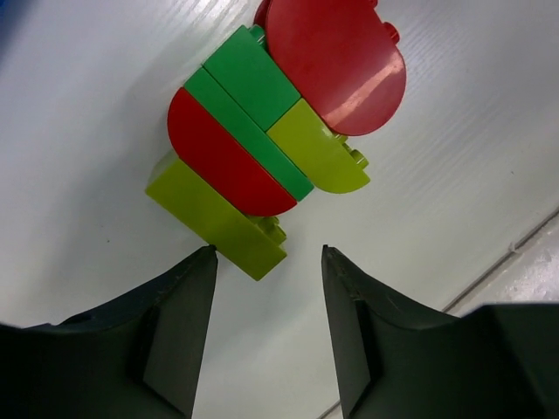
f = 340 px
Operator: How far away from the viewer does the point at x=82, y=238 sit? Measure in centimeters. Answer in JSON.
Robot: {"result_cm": 15.9}
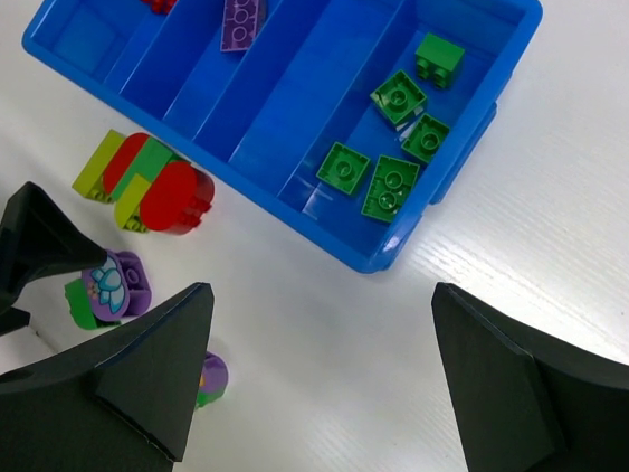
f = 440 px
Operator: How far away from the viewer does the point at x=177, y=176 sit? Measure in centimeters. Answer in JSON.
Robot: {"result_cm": 36.7}
